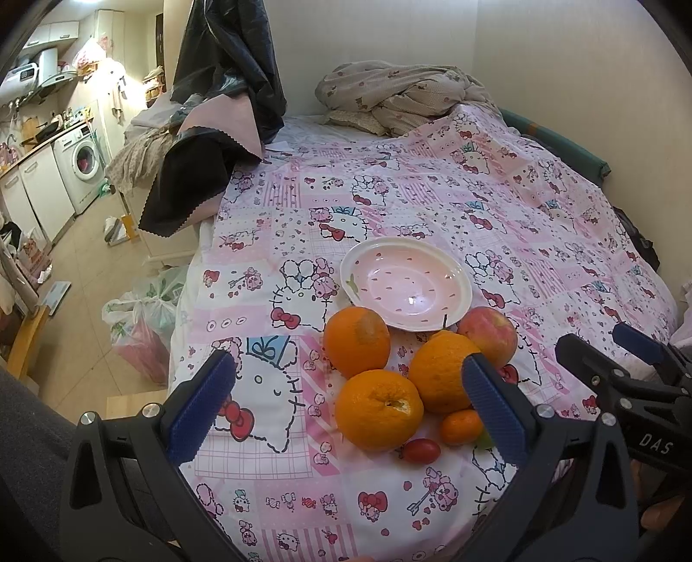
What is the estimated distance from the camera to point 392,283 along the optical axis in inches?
16.07

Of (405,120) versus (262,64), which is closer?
(262,64)

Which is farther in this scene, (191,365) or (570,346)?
(191,365)

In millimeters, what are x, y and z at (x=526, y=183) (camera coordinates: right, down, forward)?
(565, -298, 666)

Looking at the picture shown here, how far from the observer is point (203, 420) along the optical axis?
7.5 cm

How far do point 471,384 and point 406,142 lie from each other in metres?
1.01

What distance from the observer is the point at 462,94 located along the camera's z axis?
0.86m

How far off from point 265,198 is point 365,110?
32.30 inches

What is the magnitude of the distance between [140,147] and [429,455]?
980mm

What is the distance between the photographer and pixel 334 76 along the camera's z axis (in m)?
1.03

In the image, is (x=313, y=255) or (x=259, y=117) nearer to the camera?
(x=313, y=255)

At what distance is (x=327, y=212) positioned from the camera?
539 millimetres

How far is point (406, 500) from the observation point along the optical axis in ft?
0.59

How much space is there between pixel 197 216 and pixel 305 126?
922mm

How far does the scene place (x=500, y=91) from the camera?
119.4cm

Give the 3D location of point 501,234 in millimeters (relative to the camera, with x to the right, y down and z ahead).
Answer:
(334, -92, 505)

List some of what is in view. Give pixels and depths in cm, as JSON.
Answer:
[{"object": "black plastic cover", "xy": [225, 65], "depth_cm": 72.4}, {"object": "red apple", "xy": [489, 335], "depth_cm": 26.6}, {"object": "pink cartoon-print sheet", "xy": [433, 195], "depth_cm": 61.8}, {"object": "pink strawberry-print plate", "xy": [405, 283], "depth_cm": 41.0}, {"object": "crumpled blanket", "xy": [398, 93], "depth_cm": 93.9}]

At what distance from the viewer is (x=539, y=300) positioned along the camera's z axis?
0.39 m
